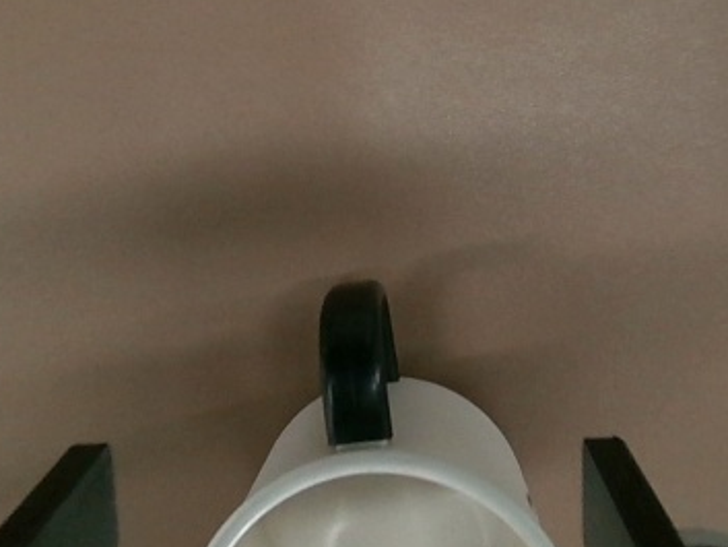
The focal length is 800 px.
For the cup at (386, 535), give the up-or-down offset from the gripper's boresight in the wrist image.
Options: up 78 millimeters | down 78 millimeters
Answer:
down 78 millimeters
Which direction and how far sideways to align the fingertips with the cup at (386, 535)?
Answer:
right 6 millimeters
The cup at (386, 535) — how far ahead of the fingertips along the approach axis?
Options: 97 millimeters | 58 millimeters
Answer:
97 millimeters
